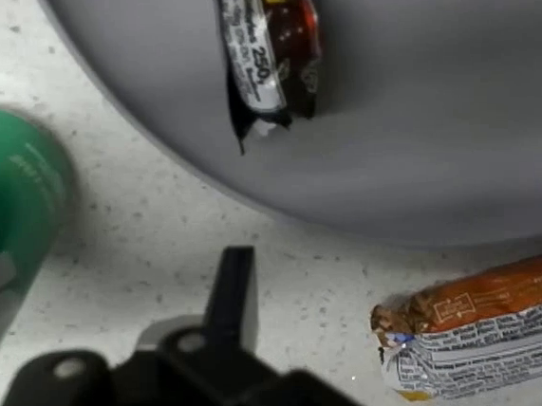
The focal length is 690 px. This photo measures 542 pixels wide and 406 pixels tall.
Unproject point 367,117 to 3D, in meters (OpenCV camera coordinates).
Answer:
(0.033, -0.029, 0.230)

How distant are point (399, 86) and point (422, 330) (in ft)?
0.295

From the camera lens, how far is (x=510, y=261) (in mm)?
264

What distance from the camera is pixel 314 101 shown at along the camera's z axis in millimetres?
207

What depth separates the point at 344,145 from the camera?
0.235m

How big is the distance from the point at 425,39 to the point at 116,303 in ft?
0.494

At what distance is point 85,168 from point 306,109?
0.275ft

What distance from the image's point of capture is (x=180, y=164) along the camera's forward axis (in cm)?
22.0

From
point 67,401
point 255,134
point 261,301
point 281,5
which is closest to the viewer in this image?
point 67,401

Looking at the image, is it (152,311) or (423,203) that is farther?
(152,311)

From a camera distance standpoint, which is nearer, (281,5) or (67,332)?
(281,5)

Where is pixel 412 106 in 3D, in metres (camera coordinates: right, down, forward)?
(0.047, -0.032, 0.229)

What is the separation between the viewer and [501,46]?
218mm

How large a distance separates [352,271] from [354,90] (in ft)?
0.246

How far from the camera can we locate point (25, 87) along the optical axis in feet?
0.742

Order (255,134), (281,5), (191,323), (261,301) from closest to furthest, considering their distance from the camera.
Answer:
1. (191,323)
2. (281,5)
3. (255,134)
4. (261,301)

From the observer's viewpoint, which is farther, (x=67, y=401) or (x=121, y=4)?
(x=121, y=4)

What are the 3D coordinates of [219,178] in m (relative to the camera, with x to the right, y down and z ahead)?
(-0.017, -0.008, 0.228)

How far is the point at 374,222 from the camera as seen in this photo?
0.241 m

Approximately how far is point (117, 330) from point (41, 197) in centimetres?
8.6

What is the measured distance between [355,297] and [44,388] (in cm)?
18.0

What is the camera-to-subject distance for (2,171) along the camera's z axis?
7.79 inches

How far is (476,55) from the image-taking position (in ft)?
0.720
